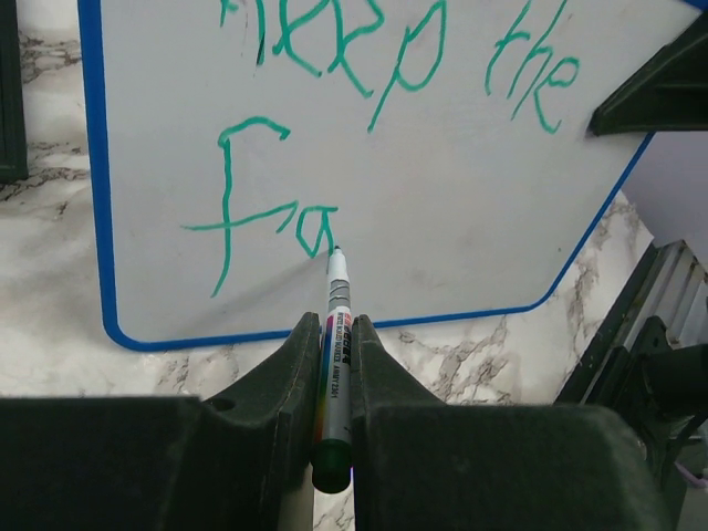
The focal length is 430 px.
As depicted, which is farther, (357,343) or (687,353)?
(687,353)

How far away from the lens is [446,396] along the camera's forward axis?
300 millimetres

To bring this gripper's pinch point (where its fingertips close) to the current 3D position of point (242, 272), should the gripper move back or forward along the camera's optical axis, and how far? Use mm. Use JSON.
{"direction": "forward", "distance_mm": 55}

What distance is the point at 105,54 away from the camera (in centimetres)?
13.3

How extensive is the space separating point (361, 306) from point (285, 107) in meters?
0.122

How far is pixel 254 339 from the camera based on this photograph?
0.762 ft

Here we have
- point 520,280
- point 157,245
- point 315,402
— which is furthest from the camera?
point 520,280

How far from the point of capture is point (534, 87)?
0.678ft

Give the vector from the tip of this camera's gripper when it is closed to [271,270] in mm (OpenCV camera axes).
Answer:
(-35, -19, 60)

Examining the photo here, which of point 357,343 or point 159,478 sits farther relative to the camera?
point 357,343

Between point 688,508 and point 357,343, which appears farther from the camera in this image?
point 688,508

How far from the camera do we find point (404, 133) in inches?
7.61

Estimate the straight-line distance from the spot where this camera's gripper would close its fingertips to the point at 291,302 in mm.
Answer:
83

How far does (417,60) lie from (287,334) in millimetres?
151

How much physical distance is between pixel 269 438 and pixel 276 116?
0.449ft

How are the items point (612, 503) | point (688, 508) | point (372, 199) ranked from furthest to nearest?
1. point (688, 508)
2. point (372, 199)
3. point (612, 503)

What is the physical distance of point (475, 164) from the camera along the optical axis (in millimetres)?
221

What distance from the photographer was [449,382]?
1.007 ft

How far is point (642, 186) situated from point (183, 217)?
26.34 inches

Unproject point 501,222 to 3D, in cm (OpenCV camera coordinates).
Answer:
(8.6, -2.8, 25.6)

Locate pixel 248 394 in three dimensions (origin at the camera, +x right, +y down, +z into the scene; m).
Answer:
(-0.021, 0.024, 0.083)

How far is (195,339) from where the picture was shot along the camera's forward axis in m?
0.217

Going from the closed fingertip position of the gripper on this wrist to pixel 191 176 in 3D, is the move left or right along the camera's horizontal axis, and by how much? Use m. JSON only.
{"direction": "left", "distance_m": 0.058}

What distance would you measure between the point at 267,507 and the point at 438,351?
10.12 inches

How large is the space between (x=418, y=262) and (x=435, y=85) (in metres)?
0.098

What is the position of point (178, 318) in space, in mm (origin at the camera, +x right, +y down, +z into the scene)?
(-84, 22, 205)

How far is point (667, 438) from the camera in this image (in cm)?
41.1
